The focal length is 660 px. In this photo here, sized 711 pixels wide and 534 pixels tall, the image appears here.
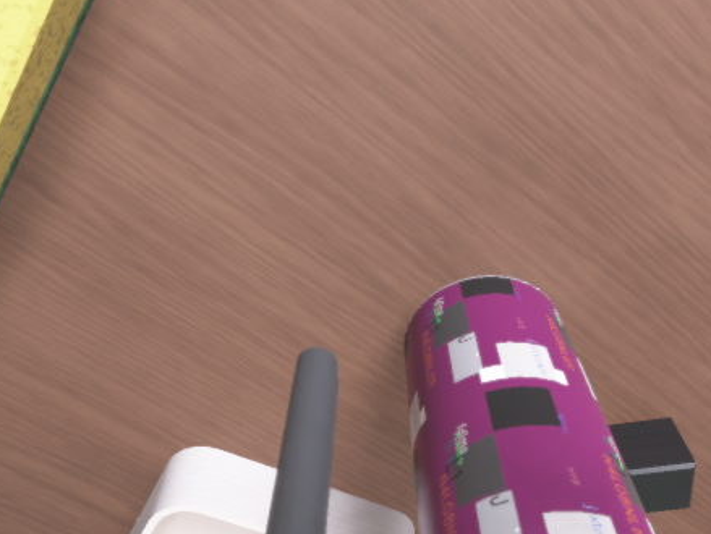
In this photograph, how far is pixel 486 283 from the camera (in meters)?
0.201

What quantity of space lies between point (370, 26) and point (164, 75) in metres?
0.057

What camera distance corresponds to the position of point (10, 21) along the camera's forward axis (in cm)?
13.8

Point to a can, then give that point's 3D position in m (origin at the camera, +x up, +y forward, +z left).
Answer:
(522, 474), at (-0.044, 0.140, -0.035)

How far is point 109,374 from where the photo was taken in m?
0.233

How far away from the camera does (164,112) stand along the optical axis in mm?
183

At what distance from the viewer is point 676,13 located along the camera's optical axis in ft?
0.545

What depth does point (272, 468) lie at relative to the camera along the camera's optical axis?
0.257m

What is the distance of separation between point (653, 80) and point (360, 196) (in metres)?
0.088

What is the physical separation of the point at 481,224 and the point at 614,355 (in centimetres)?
7.3

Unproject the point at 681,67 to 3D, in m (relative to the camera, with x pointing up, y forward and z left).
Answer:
(0.054, 0.173, -0.089)

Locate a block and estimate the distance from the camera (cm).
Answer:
(656, 463), 22.5 cm

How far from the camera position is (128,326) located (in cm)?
22.2

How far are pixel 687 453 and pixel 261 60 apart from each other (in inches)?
7.55

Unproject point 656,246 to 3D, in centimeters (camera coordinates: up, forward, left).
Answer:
(0.6, 20.3, -9.5)

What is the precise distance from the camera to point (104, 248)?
0.676 feet
